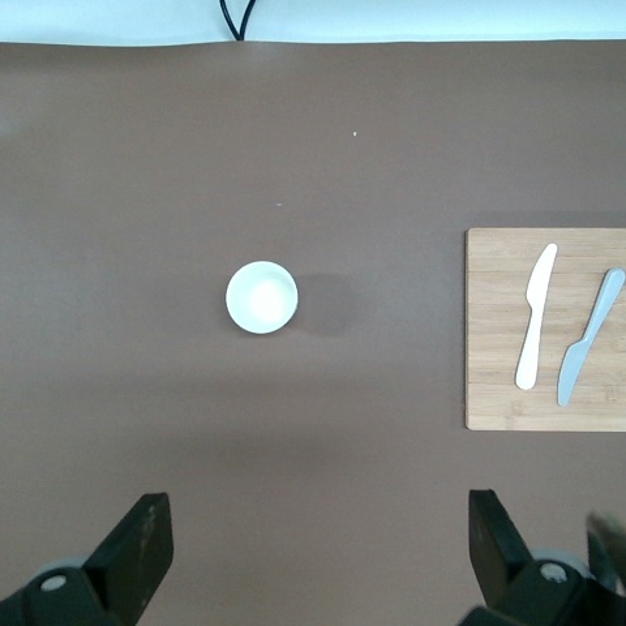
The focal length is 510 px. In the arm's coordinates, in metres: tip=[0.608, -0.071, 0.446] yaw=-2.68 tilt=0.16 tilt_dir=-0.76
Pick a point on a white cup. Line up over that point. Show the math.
White cup: at (261, 296)
Spot straight below the gripper: (361, 376)
Error right in the picture ≈ -0.109 m
Error up in the picture ≈ 0.095 m
Picture right, in the arm's axes = (cos(yaw), sin(yaw)) = (cos(-2.68), sin(-2.68)) = (-0.895, -0.445)
Picture up, in the arm's axes = (-sin(yaw), cos(yaw)) = (0.445, -0.895)
Move = error right × picture right + error up × picture up = -0.109 × (-0.895, -0.445) + 0.095 × (0.445, -0.895) = (0.140, -0.037) m
New position = tip + move = (0.608, -0.071) + (0.140, -0.037) = (0.748, -0.108) m
Distance to move = √(0.140² + (-0.037)²) = 0.145 m
Already lined up (within 0.02 m)? 0.145 ≥ 0.02, so no
